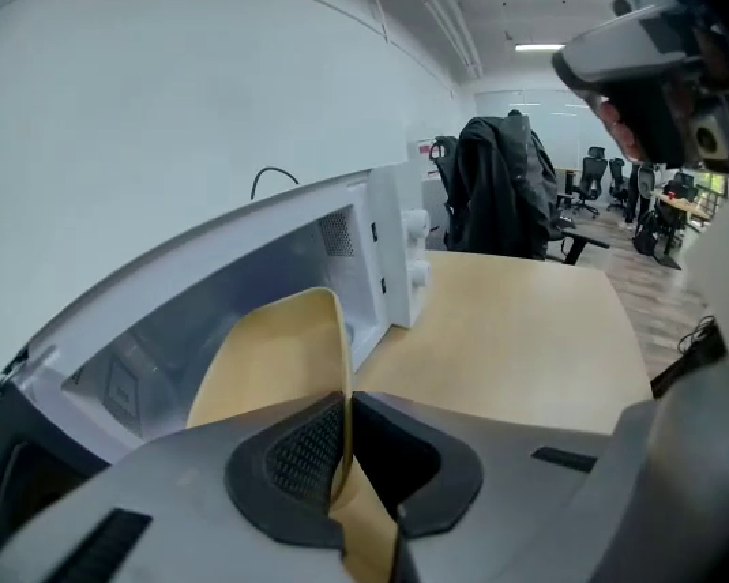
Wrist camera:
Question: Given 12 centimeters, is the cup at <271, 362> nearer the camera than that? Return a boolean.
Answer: I don't see any cup in this image.

Question: Where along the depth axis is point <455, 305>, counting from the camera (cm)?
Answer: 36.4 centimeters

Question: How long would a straight line from point <491, 125> to the microwave at <309, 251> be (cm)?
Answer: 84.7 centimeters

Question: I'm trying to figure out if point <382, 399> or point <409, 323> is closer to the camera. Which?
Answer: point <382, 399>

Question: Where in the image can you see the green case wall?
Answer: No green case wall in view, so I can't say.

